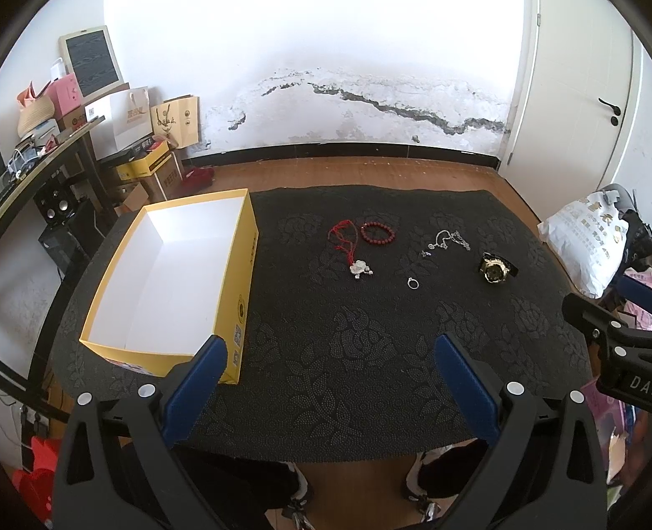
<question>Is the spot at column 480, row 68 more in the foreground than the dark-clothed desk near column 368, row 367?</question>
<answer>No.</answer>
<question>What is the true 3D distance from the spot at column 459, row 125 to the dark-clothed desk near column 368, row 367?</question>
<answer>My estimate is 1851mm.</answer>
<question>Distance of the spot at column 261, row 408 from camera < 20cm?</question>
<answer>No.</answer>
